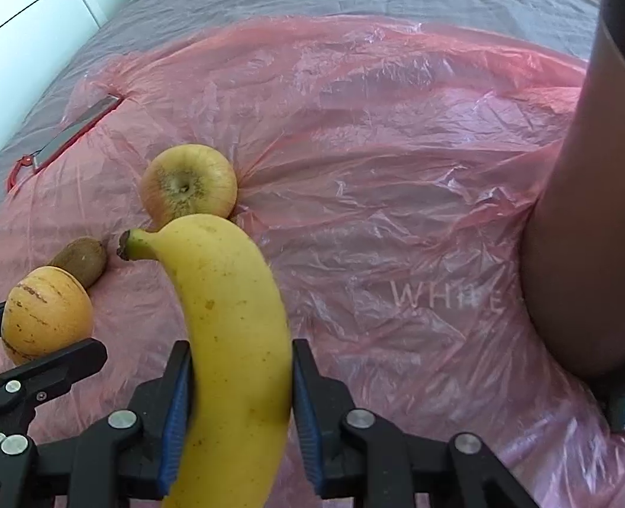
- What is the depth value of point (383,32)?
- Approximately 32.5 centimeters.
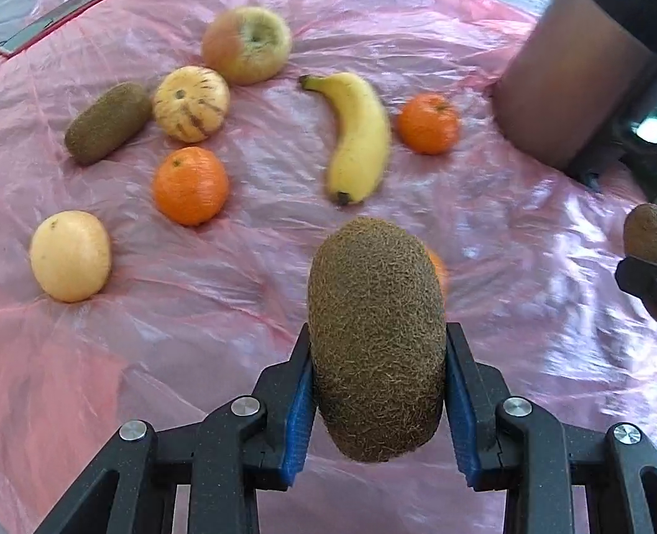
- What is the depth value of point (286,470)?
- Approximately 6.7 centimeters.
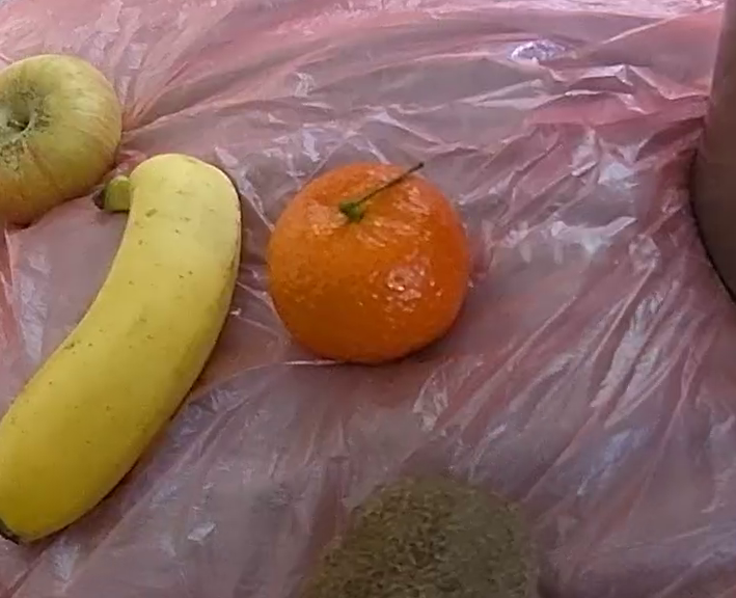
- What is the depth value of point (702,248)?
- Approximately 15.8 centimeters.
